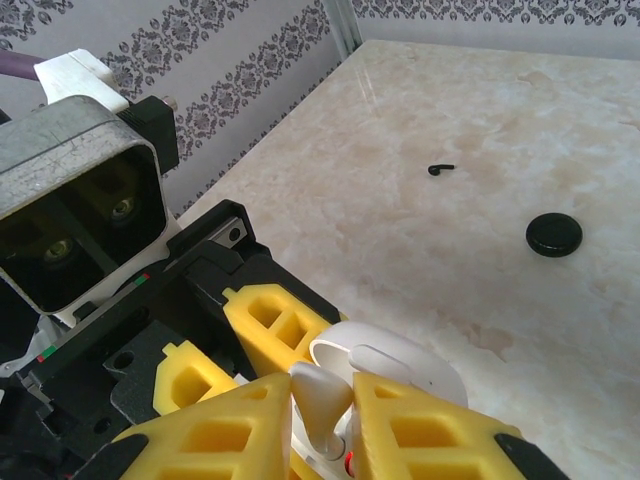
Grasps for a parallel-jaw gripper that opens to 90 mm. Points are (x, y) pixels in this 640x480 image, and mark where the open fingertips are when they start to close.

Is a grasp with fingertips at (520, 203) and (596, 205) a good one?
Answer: No

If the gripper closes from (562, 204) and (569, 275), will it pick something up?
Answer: Yes

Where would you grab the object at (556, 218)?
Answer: [[515, 235], [594, 242]]

